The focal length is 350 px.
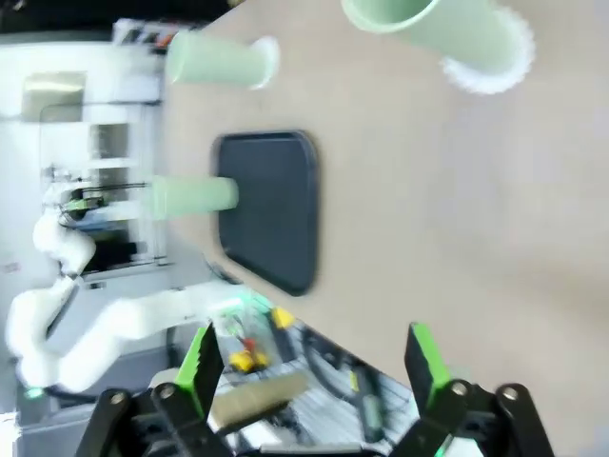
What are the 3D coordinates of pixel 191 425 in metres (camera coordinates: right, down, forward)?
(-0.031, 0.050, 0.079)

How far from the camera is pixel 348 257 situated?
465 mm

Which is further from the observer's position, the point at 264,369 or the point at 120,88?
the point at 120,88

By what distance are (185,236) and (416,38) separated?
2.939 feet

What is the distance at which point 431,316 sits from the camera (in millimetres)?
371

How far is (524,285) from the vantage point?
28.1cm

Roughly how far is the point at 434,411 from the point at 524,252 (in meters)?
0.259

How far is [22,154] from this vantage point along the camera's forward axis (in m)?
2.842

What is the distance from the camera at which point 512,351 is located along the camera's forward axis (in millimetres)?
294

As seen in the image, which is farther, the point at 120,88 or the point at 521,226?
the point at 120,88

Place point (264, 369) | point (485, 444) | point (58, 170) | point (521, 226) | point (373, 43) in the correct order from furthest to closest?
point (58, 170) → point (264, 369) → point (373, 43) → point (521, 226) → point (485, 444)

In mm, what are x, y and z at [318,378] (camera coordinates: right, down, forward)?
(20, 340, 791)

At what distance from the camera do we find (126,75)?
3449 mm

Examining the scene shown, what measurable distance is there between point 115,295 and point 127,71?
276.4 cm

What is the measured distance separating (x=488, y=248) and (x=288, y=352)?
2.194ft

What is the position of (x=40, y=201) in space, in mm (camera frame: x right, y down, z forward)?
(-3072, -414, 3081)

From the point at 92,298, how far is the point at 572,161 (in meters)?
4.544

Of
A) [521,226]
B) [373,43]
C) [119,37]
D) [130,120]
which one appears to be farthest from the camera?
[130,120]

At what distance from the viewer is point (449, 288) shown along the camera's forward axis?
0.349 metres

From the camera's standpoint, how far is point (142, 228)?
393.4 centimetres

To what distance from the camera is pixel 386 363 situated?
43.1 cm

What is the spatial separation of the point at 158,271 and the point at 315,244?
163.32 inches
